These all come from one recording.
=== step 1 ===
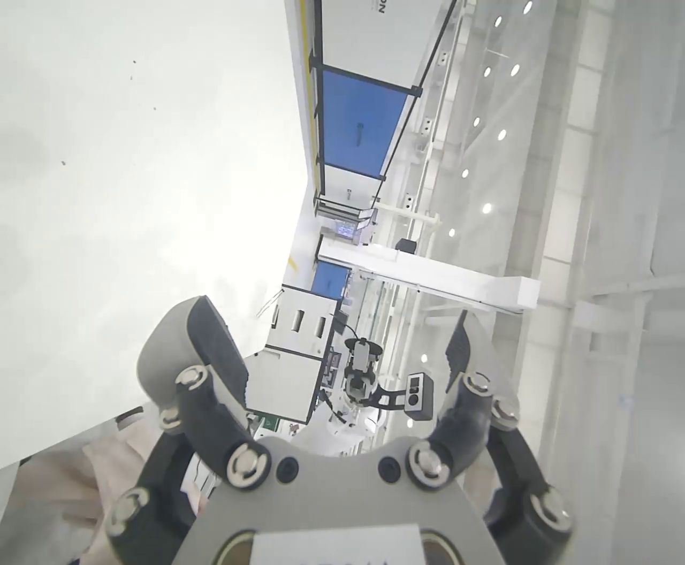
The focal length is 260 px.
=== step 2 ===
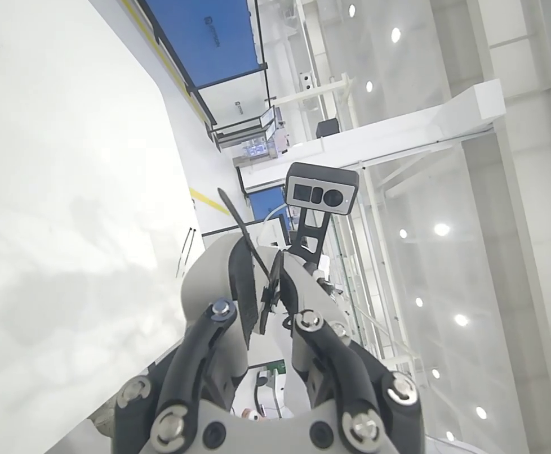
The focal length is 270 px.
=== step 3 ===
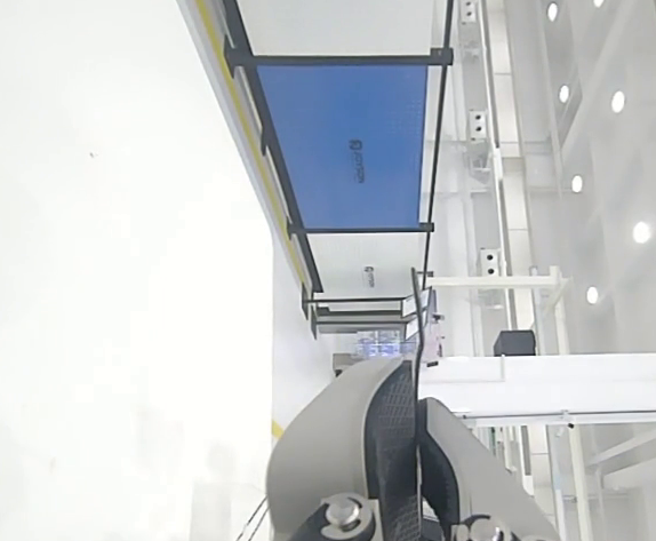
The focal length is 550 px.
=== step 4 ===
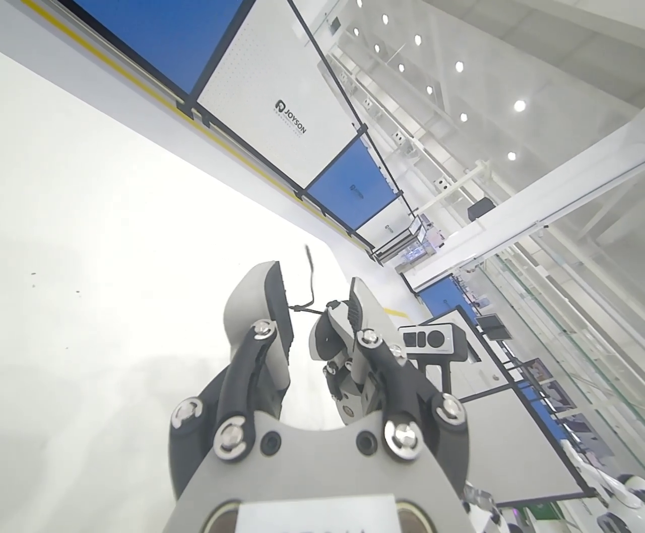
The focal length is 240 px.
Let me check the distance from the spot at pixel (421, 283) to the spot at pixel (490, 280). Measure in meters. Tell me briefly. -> Just about 1.7m.
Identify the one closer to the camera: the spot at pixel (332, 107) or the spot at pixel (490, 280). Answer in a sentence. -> The spot at pixel (332, 107) is closer to the camera.
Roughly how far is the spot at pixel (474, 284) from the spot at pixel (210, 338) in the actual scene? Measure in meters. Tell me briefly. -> About 5.3m.
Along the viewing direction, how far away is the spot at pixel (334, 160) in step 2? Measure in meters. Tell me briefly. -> Close to 3.9m.
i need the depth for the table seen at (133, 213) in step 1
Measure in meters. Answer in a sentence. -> The depth is 0.2m.
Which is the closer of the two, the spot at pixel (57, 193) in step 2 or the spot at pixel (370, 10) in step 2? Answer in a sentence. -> I'd say the spot at pixel (57, 193) in step 2.
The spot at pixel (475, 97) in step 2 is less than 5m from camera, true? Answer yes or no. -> Yes
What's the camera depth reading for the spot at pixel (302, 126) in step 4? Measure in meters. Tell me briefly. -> Around 2.1m.
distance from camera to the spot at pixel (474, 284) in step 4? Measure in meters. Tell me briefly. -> About 4.5m from the camera.
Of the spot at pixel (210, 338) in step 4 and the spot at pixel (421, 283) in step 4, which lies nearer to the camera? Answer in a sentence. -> The spot at pixel (210, 338) in step 4 is nearer the lens.
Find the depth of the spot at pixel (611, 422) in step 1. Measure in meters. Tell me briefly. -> About 2.5m.
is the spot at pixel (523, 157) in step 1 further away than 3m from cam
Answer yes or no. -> Yes
